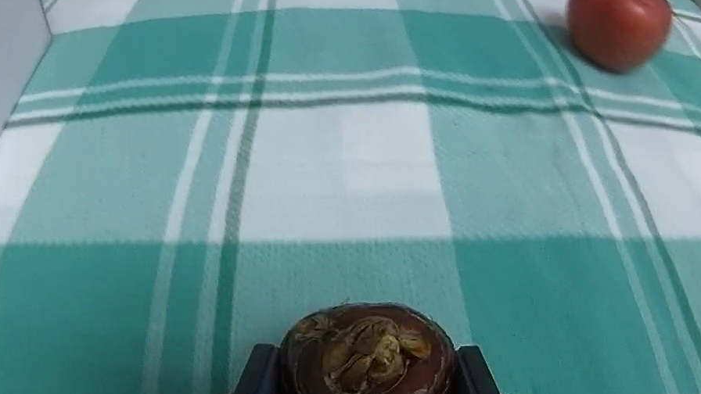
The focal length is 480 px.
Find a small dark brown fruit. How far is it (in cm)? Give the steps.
Position in the image: (368, 371)
Opposite edges: (282, 379), (451, 383)
Size in the image = √((451 - 282)² + (383 - 379)²) = 169 px
True size ≈ 3.7 cm
Distance = focal length × true size / size in the image = 480 × 3.7 / 169 = 10.5 cm
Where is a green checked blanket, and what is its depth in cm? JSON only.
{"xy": [684, 255], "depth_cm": 17.6}
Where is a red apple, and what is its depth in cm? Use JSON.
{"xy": [615, 11], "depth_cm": 22.5}
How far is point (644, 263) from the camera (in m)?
0.172
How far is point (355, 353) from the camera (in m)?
0.104
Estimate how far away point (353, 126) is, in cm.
20.8
